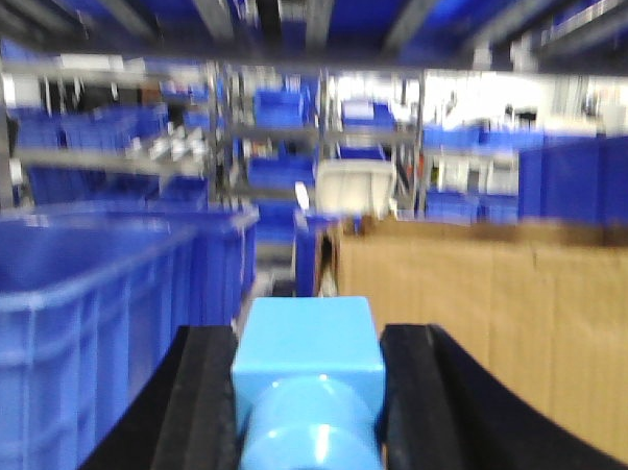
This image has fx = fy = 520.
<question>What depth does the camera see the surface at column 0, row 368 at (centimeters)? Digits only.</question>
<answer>26.1</answer>
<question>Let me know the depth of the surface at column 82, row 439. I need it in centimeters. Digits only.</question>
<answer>32.2</answer>
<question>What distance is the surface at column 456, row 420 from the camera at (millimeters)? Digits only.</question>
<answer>89</answer>
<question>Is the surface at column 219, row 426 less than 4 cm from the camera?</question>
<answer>nope</answer>
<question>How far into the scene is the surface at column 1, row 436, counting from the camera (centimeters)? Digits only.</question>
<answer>26.6</answer>
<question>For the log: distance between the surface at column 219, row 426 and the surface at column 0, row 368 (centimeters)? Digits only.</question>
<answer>23.0</answer>
